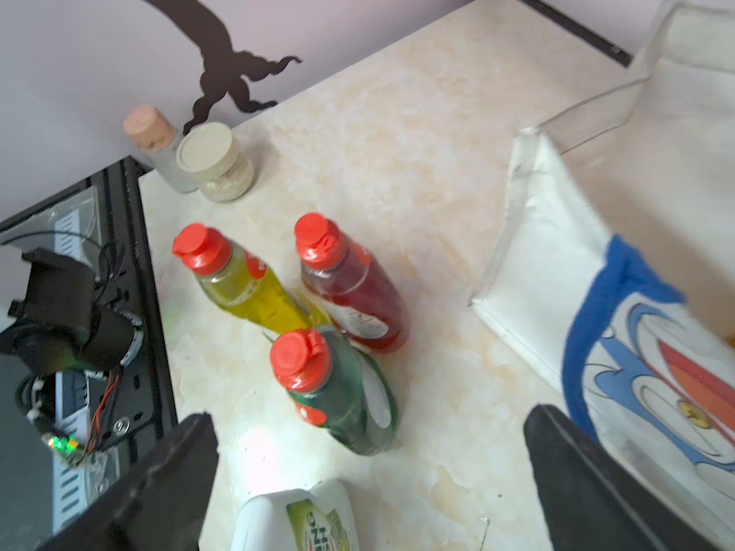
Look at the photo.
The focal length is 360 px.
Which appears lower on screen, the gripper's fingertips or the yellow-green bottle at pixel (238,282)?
The gripper's fingertips are lower in the image.
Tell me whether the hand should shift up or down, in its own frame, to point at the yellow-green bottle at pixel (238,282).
Move the gripper down.
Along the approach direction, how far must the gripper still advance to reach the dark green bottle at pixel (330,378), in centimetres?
Approximately 8.2 centimetres.
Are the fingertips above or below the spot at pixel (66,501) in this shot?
In the shot, the fingertips are above the spot at pixel (66,501).
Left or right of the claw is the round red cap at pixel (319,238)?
left
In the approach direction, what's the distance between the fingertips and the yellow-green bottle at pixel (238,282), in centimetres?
Approx. 14.7 centimetres.
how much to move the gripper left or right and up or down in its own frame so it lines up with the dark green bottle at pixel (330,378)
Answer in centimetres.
It's 2.5 centimetres left and 7.2 centimetres down.
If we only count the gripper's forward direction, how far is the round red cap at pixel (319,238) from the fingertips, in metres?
Close to 0.126 metres.
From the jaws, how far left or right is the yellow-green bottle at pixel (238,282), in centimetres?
9.7 centimetres left or so.
